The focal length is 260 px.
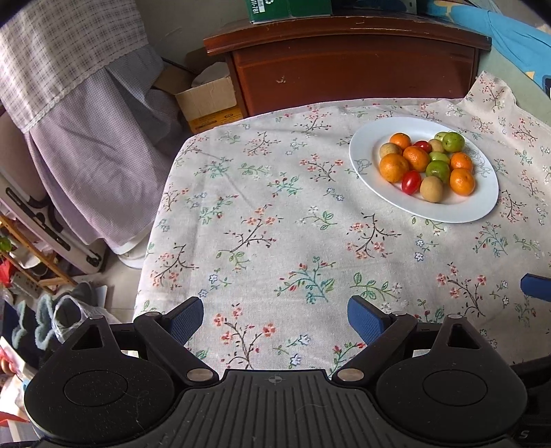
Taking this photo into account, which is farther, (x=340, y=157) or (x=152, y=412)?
(x=340, y=157)

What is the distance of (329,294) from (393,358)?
5.61 inches

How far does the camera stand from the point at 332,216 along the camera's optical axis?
0.258 m

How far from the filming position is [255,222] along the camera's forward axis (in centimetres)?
27.2

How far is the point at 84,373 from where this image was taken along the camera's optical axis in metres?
0.049

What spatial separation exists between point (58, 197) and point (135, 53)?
0.369 meters

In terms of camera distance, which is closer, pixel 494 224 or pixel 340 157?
pixel 494 224

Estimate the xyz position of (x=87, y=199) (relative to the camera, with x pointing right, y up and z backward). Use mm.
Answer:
(-415, 84, -448)

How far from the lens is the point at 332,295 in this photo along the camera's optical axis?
210mm

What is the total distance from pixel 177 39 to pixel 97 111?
395mm

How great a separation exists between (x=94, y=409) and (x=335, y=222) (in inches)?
9.63

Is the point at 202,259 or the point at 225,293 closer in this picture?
the point at 225,293

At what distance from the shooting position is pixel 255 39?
27.3cm

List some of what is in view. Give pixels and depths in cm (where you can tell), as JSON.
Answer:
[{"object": "white plate", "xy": [386, 193], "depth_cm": 24.8}, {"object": "dark wooden cabinet", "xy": [348, 65], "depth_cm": 32.2}, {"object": "checked fabric cover", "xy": [69, 86]}, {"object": "cardboard box", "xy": [207, 103], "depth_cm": 47.2}]

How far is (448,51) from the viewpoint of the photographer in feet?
0.898

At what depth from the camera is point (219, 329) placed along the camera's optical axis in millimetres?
206

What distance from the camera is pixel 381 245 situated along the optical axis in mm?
230

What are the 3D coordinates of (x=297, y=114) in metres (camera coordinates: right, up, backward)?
(0.034, 0.200, -0.382)
